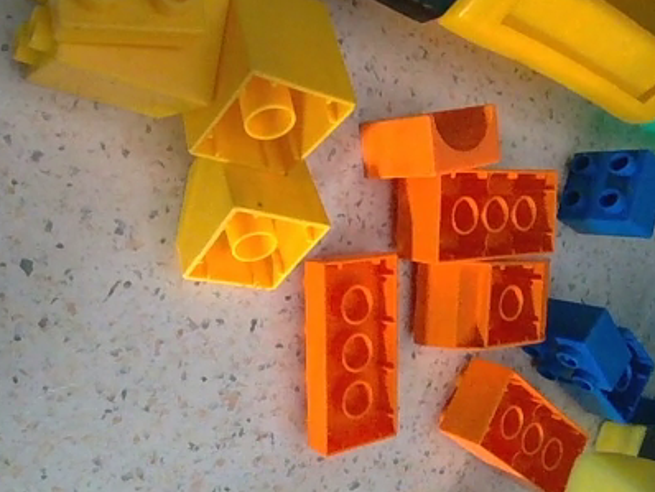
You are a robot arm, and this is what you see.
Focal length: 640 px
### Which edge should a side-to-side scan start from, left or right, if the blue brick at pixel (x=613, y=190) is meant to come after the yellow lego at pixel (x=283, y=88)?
left

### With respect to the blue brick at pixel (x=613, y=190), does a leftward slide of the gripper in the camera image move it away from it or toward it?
away from it

